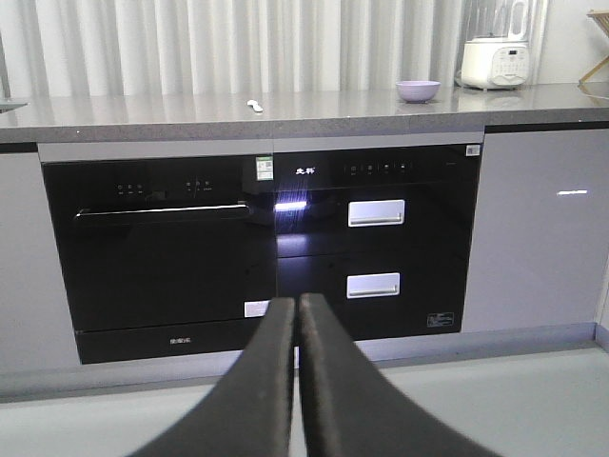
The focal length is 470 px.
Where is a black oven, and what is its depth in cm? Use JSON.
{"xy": [178, 248], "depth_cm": 129.5}
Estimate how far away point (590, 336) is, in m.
1.610
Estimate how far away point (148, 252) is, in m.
1.287
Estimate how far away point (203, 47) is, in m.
1.745
